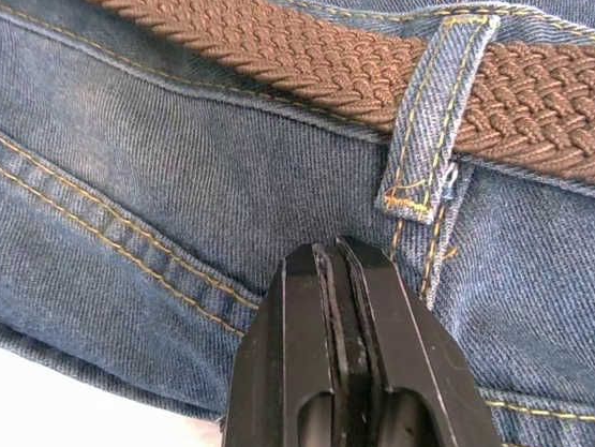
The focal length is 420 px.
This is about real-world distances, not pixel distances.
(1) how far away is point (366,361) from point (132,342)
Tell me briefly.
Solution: From point (132,342) to point (366,361) it is 2.5 in.
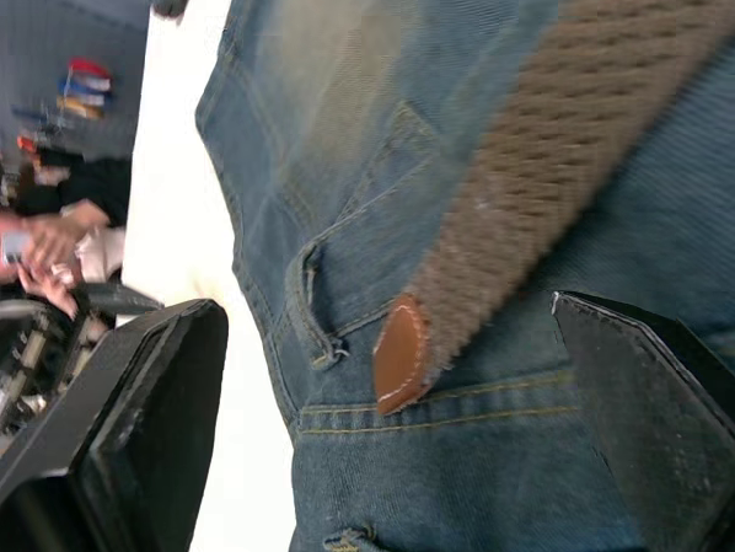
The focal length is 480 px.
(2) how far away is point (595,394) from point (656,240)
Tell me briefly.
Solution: From point (656,240) to point (595,394) it is 1.6 in.
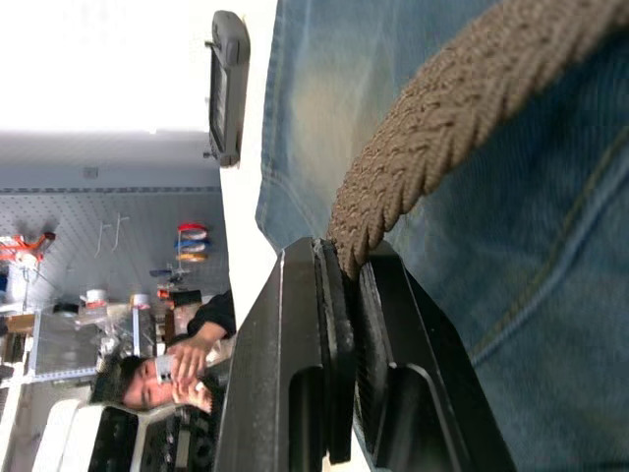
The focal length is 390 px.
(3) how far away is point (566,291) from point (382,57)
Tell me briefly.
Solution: From point (382,57) to point (566,291) it is 5.4 in.
